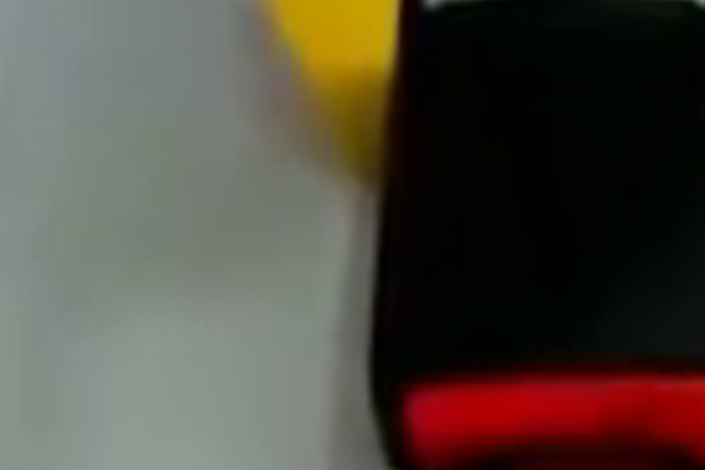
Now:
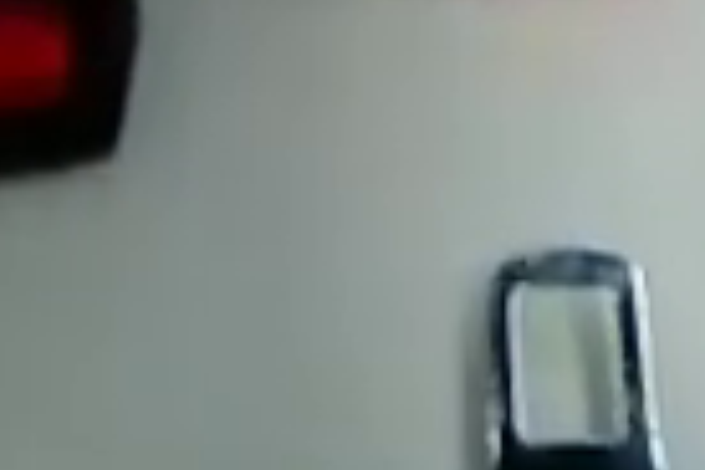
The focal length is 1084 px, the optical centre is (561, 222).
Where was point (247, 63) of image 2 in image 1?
out of view
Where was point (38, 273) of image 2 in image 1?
out of view
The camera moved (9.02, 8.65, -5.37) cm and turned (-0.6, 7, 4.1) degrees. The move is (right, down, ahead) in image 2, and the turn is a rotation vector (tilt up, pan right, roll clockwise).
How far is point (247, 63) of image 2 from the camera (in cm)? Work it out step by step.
Same point in image 1: out of view, so can't triangulate
Estimated depth ≈ 18.3 cm
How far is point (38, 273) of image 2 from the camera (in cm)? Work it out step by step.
Same point in image 1: out of view, so can't triangulate
Estimated depth ≈ 15.9 cm
